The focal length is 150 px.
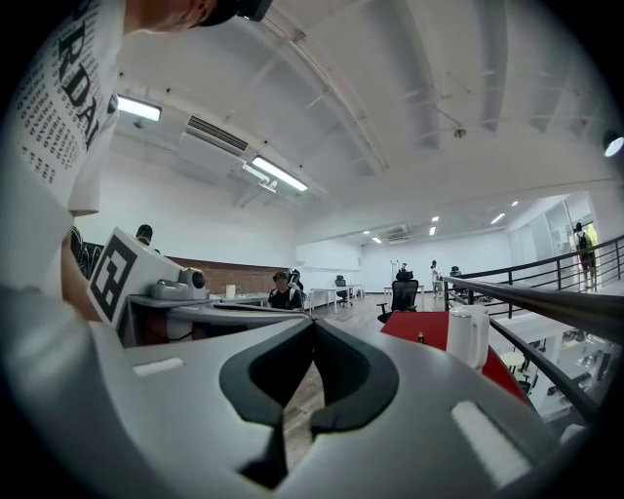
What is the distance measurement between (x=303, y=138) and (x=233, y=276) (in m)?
2.884

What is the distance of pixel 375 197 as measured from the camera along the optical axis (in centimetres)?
273.0

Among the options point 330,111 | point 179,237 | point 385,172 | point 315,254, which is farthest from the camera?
point 315,254

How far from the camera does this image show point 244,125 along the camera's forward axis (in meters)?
1.655

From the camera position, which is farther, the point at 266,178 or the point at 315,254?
the point at 315,254

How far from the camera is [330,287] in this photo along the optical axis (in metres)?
5.085

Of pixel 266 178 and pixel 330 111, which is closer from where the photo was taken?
pixel 330 111

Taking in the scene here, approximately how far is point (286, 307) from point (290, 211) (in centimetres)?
287.6

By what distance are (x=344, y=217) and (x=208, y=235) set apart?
281.4 centimetres

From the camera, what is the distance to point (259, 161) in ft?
5.965

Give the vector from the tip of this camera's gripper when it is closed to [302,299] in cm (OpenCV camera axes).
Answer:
(-16.5, 71.9, 200.6)

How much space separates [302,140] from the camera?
81.57 inches

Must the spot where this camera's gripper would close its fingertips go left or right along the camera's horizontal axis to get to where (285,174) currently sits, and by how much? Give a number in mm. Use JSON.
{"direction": "left", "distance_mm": 452}

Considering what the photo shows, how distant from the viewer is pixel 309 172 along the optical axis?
2773mm

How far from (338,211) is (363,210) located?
0.587 m

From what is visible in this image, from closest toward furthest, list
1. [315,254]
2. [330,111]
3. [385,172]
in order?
[330,111]
[385,172]
[315,254]

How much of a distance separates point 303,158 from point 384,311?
2.977 m

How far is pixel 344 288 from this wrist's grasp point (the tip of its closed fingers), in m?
4.777

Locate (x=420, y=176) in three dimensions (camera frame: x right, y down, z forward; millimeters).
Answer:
(1955, -1310, 2191)

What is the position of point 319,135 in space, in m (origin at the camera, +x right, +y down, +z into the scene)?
(0.080, -1.793, 2.007)

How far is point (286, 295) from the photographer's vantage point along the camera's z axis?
200.3 cm

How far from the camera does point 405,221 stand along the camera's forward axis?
2.377 meters

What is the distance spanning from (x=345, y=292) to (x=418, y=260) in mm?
3183

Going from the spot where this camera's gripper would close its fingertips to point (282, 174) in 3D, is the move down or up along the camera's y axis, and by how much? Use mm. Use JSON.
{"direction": "up", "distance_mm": 1209}

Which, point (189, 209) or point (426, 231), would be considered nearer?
point (189, 209)

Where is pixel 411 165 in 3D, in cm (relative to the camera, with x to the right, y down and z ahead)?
(187.0, -159.0, 228.3)

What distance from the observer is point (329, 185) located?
322.3 cm
